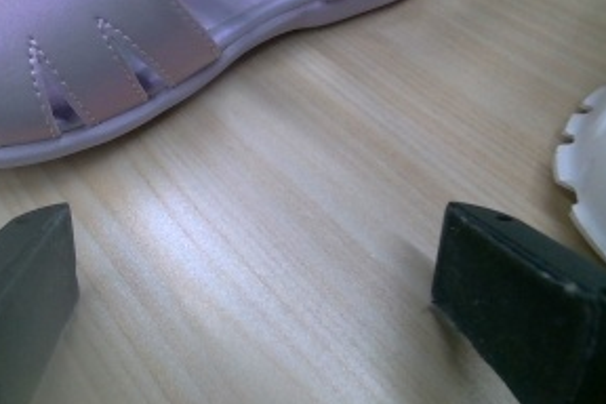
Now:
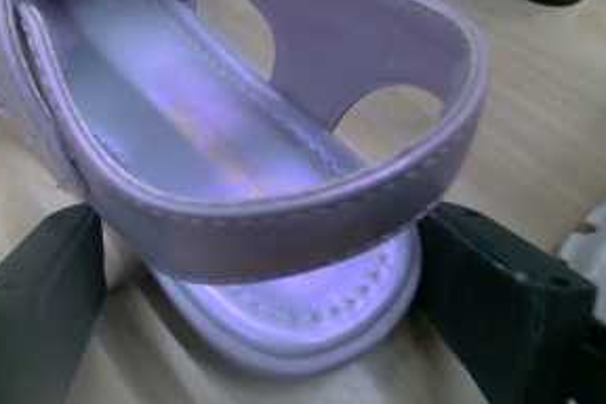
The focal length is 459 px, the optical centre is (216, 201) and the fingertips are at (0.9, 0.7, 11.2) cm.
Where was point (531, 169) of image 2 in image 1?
[529, 70]
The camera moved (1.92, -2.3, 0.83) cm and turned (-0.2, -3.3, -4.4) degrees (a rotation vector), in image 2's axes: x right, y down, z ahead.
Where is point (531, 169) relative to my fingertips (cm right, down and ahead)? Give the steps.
Match in image 1: (529, 70)
Lens distortion: small
Corrected for the turn = (529, 70) rotated by (0.2, 3.3, 4.4) degrees = (579, 89)
Disparity in y = 89 - 169 = -80 px
Pixels from centre = 89 - 201 = -112 px
Depth = (focal length * move down - pixels from centre * move ahead) / disparity = (459 * (-2.3) - (-112) * 0.83) / (-80) = (-1055.7 - (-92.96)) / (-80) = -962.74 / (-80) = 12.0 cm
Right of the camera = (x - centre x) * depth / focal length = (531 - 216) * 12.0 / 459 = 8.2 cm
Down from the camera = (y - centre y) * depth / focal length = (169 - 201) * 12.0 / 459 = -0.8 cm
Offset = (right, down, depth) - fingertips = (8.2, -0.8, 12.0) - (0.9, 0.7, 11.2) = (7.3, -1.5, 0.8) cm
Would the fingertips close on that exact spot? no
